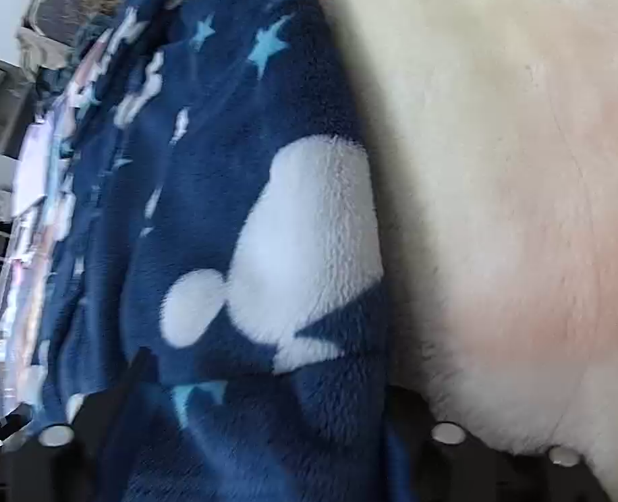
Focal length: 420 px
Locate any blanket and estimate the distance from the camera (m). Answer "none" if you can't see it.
(563, 115), 0.08 m
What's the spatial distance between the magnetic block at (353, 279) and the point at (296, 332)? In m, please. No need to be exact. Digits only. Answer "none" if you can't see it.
none
